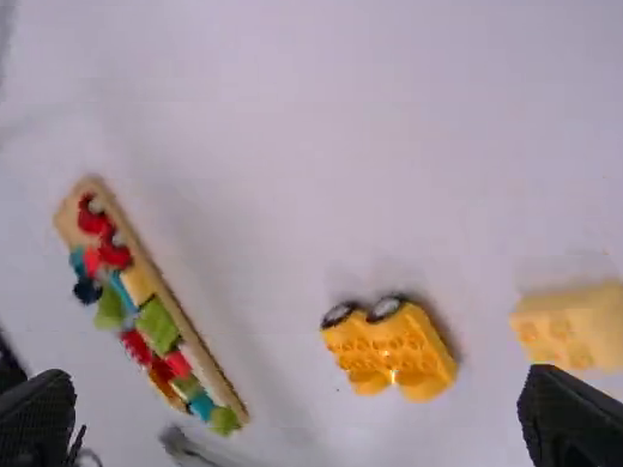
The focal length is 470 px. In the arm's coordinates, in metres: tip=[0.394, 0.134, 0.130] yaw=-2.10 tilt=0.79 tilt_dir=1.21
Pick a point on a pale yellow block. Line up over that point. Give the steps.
Pale yellow block: pixel (585, 327)
Where the gripper would land: (583, 152)
Error right in the picture ~ 0.027 m
Error up in the picture ~ -0.071 m
Picture right, in the arm's axes = (cos(yaw), sin(yaw)) = (cos(-2.10), sin(-2.10)) = (-0.505, -0.863)
Picture up, in the arm's axes = (-sin(yaw), cos(yaw)) = (0.863, -0.505)
Move = error right * picture right + error up * picture up = 0.027 * (-0.505, -0.863) + (-0.071) * (0.863, -0.505) = (-0.075, 0.013) m
Target = tip + move = (0.394, 0.134) + (-0.075, 0.013) = (0.319, 0.147) m
Length of the move = sqrt((-0.075)**2 + 0.013**2) = 0.076 m
Lined up before the move (within 0.02 m)? 0.076 >= 0.02, so no
